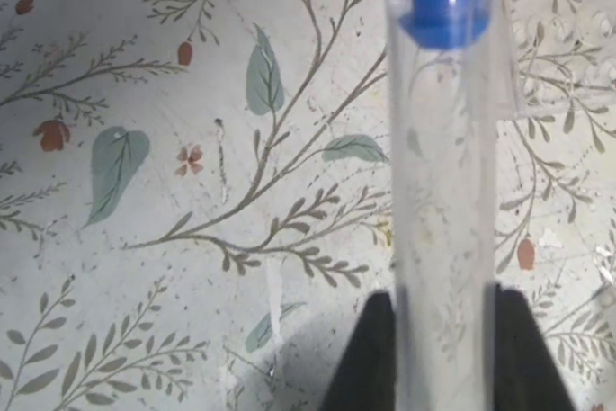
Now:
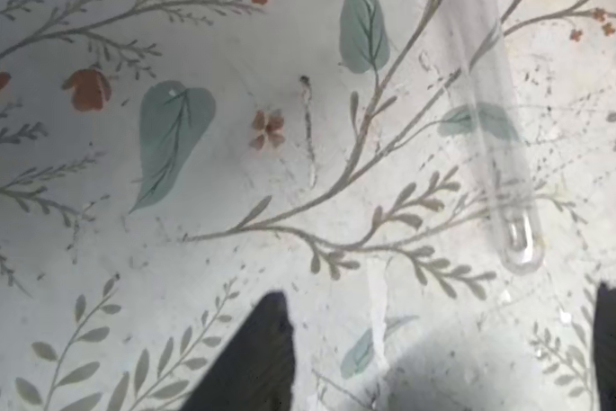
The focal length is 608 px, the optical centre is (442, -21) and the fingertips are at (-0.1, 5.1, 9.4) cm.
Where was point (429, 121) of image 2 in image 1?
[315, 149]
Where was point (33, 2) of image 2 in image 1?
[12, 71]
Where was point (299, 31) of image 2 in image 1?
[215, 85]
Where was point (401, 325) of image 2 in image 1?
[293, 309]
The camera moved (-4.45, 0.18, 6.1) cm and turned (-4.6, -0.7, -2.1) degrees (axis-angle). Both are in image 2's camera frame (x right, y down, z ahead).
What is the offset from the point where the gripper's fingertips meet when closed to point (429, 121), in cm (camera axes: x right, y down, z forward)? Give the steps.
In image 1: (315, 149)
Lens distortion: small
With the camera's turn undone = (315, 149) rotated by (4.6, 0.7, 2.1) degrees = (320, 93)
Disparity in x = 320 - 429 = -109 px
Pixels from centre = 320 - 442 = -122 px
Depth = (focal length × move right - pixels from centre × move ahead) / disparity = (608 × (-4.45) - (-122) × 6.1) / (-109) = (-2705.6 - (-744.2)) / (-109) = -1961.4 / (-109) = 18.0 cm
Right of the camera ≈ -0.4 cm
Down from the camera ≈ 3.9 cm
From the fingertips = (right, down, depth) - fingertips = (-0.4, 3.9, 18.0) - (-0.1, 5.1, 9.4) = (-0.3, -1.2, 8.6) cm
Between the fingers? no
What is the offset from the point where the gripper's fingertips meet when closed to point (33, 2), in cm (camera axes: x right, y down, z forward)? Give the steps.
In image 1: (12, 71)
Lens distortion: small
With the camera's turn undone = (12, 71) rotated by (4.6, 0.7, 2.1) degrees = (24, 6)
Disparity in x = 24 - 33 = -9 px, too small to triangulate
Estimated depth ≈ 16.8 cm
Right of the camera = (x - centre x) × depth / focal length = (33 - 442) × 16.8 / 608 = -11.3 cm
Down from the camera = (y - centre y) × depth / focal length = (2 - (-21)) × 16.8 / 608 = 0.6 cm
From the fingertips = (right, down, depth) - fingertips = (-11.3, 0.6, 16.8) - (-0.1, 5.1, 9.4) = (-11.2, -4.5, 7.4) cm
Between the fingers? no
